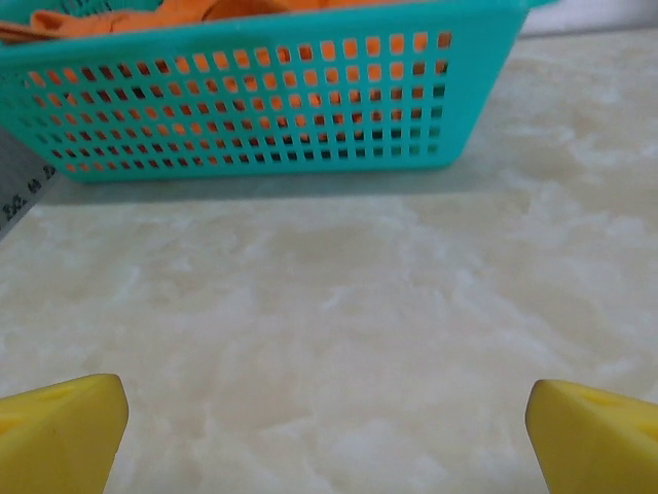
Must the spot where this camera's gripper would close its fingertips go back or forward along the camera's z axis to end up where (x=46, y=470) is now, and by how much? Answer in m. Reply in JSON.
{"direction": "back", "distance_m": 0.024}

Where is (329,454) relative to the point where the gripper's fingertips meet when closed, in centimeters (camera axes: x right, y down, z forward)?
(0.2, 4.0, 5.4)

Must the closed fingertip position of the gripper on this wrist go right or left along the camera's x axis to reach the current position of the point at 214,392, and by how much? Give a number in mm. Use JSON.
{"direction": "left", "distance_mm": 47}

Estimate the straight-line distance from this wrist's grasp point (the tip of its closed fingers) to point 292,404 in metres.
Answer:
0.076

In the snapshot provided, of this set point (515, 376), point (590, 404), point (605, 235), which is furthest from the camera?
point (605, 235)

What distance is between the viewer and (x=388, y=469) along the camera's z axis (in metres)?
0.142

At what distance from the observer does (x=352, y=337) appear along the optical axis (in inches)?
7.12

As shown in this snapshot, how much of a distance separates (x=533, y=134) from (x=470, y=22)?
0.440 feet

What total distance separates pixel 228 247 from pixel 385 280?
9.2 centimetres

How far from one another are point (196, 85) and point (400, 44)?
0.106 meters

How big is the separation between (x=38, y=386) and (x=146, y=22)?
204 mm

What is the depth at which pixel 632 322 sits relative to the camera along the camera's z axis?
168 mm

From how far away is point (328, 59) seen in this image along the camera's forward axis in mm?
189

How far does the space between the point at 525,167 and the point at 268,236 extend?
6.40 inches

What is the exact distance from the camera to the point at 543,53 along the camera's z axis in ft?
1.154

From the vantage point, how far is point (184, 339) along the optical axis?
19.2cm

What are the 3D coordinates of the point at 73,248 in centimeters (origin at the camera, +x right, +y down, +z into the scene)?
(-15.5, -0.1, 25.0)

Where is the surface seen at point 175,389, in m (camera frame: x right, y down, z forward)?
(-0.064, 0.060, 0.174)

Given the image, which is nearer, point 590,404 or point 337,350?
point 590,404

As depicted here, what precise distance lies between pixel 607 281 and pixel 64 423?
210 mm

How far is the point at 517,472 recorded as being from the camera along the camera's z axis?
0.445 feet

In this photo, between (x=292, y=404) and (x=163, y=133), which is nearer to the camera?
(x=292, y=404)

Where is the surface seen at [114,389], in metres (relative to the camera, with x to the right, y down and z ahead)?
(-0.047, 0.031, 0.091)

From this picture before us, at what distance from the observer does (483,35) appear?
17.1 centimetres

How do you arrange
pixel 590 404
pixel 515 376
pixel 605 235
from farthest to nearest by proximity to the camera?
pixel 605 235 > pixel 515 376 > pixel 590 404

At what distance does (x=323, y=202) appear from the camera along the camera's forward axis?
0.249 metres

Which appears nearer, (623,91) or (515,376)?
(515,376)
